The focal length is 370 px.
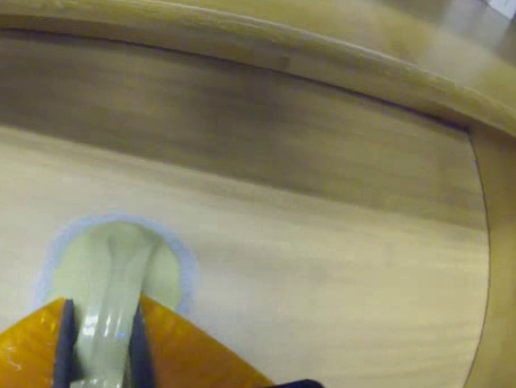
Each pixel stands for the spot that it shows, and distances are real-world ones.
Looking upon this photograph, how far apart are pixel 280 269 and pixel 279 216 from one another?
1.42 inches

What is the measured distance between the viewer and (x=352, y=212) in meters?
0.245

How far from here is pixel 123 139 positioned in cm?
21.8

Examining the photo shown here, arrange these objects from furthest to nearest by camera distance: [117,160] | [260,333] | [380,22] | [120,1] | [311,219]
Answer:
[311,219]
[117,160]
[260,333]
[380,22]
[120,1]

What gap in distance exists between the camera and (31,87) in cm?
21.5

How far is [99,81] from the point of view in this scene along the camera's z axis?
23.3 centimetres

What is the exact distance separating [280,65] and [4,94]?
8.30 inches

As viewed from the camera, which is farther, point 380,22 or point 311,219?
point 311,219

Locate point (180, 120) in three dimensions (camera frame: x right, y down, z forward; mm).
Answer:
(-50, -55, 238)

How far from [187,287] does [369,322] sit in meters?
0.118

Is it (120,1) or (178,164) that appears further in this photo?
(178,164)

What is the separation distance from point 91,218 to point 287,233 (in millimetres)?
113

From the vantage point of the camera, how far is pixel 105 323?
4.82 inches

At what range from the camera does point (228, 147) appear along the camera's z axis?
0.783 feet

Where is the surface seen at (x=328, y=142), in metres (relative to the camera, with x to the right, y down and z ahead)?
(0.053, -0.040, 0.267)

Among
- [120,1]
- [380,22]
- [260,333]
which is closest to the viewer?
[120,1]

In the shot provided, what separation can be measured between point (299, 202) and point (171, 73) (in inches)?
5.44

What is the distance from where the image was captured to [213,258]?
0.200 metres

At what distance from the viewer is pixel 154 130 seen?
0.749 ft

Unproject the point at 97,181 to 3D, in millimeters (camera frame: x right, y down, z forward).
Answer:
(-92, -8, 200)

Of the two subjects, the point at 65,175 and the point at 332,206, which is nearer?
the point at 65,175

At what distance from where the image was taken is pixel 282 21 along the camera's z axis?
0.123m

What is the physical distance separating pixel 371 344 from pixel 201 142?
0.183 m
